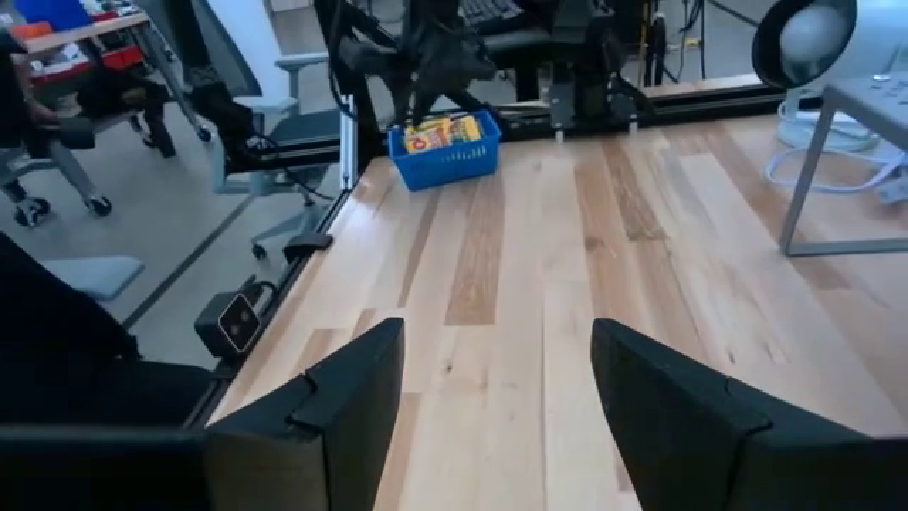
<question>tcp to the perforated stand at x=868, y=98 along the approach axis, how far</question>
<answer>Roughly 226 millimeters ahead of the tips.</answer>
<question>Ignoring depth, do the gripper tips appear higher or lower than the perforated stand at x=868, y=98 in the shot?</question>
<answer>The gripper tips are lower in the shot.</answer>
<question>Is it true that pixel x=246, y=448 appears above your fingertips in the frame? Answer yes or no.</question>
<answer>No.</answer>
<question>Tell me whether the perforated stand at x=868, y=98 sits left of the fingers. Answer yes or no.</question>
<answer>no</answer>
